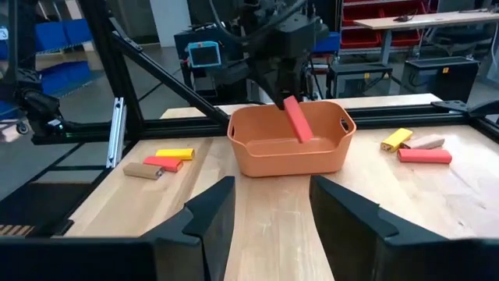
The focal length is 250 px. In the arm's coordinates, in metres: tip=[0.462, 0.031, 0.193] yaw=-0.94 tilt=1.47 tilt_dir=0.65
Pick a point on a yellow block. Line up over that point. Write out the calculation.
Yellow block: at (184, 153)
Where the gripper would land: below the image
Offset right in the image ≈ -0.164 m
Offset up in the image ≈ 0.344 m
Image right, in the arm's axes = (cos(yaw), sin(yaw)) = (cos(-0.94), sin(-0.94)) = (0.590, -0.808)
Image up, in the arm's axes = (-sin(yaw), cos(yaw)) = (0.808, 0.590)
Move = offset right × image right + offset up × image up = -0.164 × (0.590, -0.808) + 0.344 × (0.808, 0.590) = (0.181, 0.335) m
New position = tip + move = (0.462, 0.031) + (0.181, 0.335) = (0.643, 0.366) m
Distance to move = √(0.181² + 0.335²) = 0.381 m
Lined up to begin with (within 0.02 m)? 0.381 ≥ 0.02, so no
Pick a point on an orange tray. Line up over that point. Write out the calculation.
Orange tray: at (263, 149)
Where the gripper would land: below the image
Offset right in the image ≈ -0.008 m
Offset up in the image ≈ 0.348 m
Image right, in the arm's axes = (cos(yaw), sin(yaw)) = (cos(-0.94), sin(-0.94)) = (0.590, -0.808)
Image up, in the arm's axes = (-sin(yaw), cos(yaw)) = (0.808, 0.590)
Move = offset right × image right + offset up × image up = -0.008 × (0.590, -0.808) + 0.348 × (0.808, 0.590) = (0.276, 0.212) m
New position = tip + move = (0.462, 0.031) + (0.276, 0.212) = (0.738, 0.243) m
Distance to move = √(0.276² + 0.212²) = 0.348 m
Lined up to begin with (within 0.02 m)? 0.348 ≥ 0.02, so no
